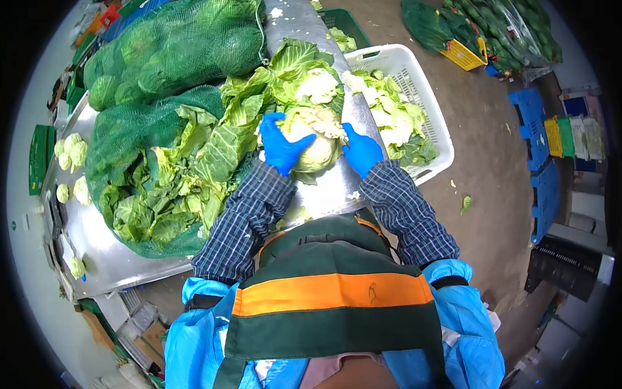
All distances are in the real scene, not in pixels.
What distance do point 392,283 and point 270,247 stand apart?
0.320 m

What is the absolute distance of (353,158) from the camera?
1.331 feet

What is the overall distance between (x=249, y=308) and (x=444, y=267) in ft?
0.908

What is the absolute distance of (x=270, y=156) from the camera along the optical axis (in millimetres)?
388

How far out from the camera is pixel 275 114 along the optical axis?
38.9 centimetres

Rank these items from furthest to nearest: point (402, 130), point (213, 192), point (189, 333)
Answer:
point (402, 130), point (213, 192), point (189, 333)

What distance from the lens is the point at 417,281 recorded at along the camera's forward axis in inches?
7.76

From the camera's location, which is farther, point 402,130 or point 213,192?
point 402,130

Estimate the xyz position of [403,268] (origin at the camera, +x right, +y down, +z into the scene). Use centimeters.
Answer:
(11.6, 9.3, 22.2)

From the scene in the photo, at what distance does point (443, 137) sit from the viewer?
745 mm

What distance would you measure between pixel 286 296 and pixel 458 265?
10.31 inches

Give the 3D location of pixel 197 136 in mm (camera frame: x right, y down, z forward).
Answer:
(-313, -162, 475)

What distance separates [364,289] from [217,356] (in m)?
0.174

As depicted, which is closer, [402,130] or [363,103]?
[363,103]

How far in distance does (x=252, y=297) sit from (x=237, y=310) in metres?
0.025

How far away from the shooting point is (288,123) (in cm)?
39.9

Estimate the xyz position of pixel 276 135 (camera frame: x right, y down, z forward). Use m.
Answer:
(-0.069, -0.118, 0.387)

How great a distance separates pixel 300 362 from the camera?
0.126m

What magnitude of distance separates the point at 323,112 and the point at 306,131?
5.3 cm

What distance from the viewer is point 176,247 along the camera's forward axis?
474 millimetres

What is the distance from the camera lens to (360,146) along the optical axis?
39.1cm

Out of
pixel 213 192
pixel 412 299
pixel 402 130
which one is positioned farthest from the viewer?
pixel 402 130
